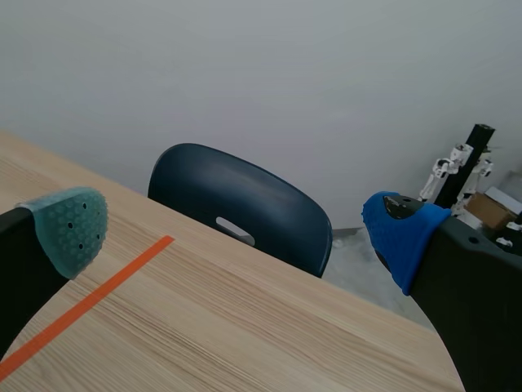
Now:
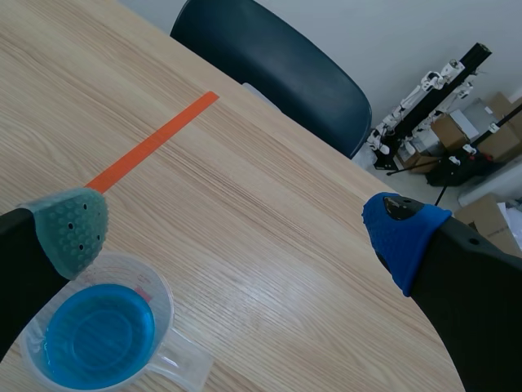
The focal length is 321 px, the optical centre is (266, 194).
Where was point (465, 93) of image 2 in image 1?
[487, 171]
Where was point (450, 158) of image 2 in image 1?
[498, 240]
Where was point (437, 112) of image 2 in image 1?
[466, 194]
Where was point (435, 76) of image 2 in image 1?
[445, 162]
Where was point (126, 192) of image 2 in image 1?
[48, 357]
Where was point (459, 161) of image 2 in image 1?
[510, 242]
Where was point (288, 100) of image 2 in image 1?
[251, 227]
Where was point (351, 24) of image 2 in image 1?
[343, 137]
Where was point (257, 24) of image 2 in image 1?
[214, 166]
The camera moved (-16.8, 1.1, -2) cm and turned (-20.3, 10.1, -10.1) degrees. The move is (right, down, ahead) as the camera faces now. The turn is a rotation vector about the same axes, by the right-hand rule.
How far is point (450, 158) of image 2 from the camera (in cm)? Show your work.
Same point in image 1: (498, 240)
Lens distortion: small
Corrected for the turn = (498, 240) rotated by (20.3, -10.1, 10.1) degrees = (419, 158)
Disparity in x = 419 − 450 = -31 px
Pixels from centre = 419 − 266 = 153 px
Depth = (focal length × move right − pixels from centre × move ahead) / disparity = (321 × (-16.8) − 153 × (-2)) / (-31) = (-5392.8 − (-306)) / (-31) = -5086.8 / (-31) = 164.1 cm
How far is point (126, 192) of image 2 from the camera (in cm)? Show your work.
Same point in image 1: (48, 357)
Lens distortion: small
Corrected for the turn = (48, 357) rotated by (20.3, -10.1, 10.1) degrees = (-38, 199)
Disparity in x = -38 − 126 = -164 px
Pixels from centre = -38 − 266 = -304 px
Depth = (focal length × move right − pixels from centre × move ahead) / disparity = (321 × (-16.8) − (-304) × (-2)) / (-164) = (-5392.8 − 608) / (-164) = -6000.8 / (-164) = 36.6 cm
